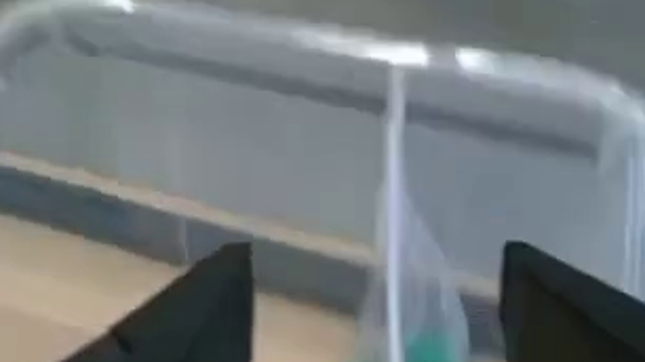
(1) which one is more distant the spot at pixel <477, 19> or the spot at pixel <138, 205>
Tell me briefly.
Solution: The spot at pixel <477, 19> is the farther one.
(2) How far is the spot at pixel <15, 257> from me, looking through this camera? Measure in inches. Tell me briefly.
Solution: 14.7 in or so.
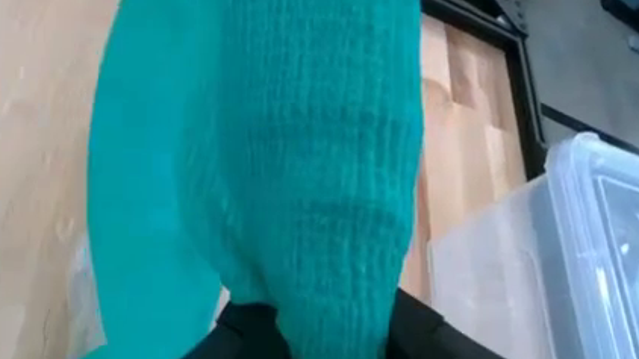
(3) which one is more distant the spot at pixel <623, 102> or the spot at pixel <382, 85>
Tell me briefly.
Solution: The spot at pixel <623, 102> is the farther one.
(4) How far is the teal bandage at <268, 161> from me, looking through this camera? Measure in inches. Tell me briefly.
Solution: 3.1 in or so.
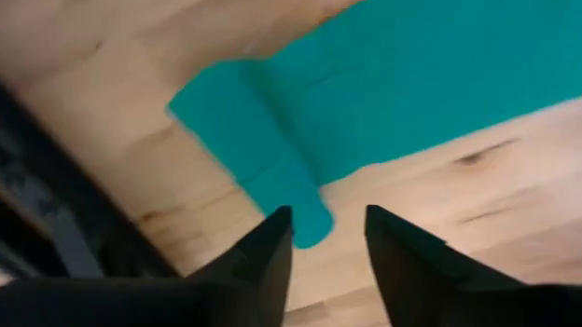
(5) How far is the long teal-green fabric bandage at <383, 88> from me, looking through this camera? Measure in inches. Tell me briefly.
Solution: 6.4 in or so.
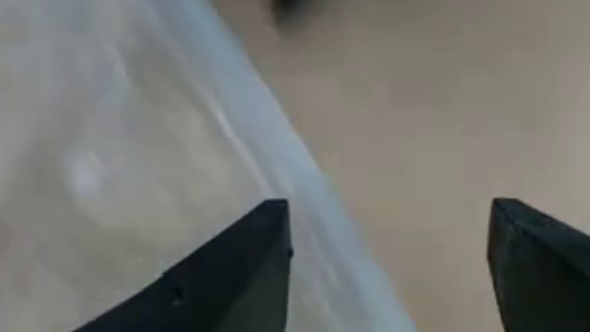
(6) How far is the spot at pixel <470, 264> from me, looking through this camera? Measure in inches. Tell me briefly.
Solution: 6.1 in or so.
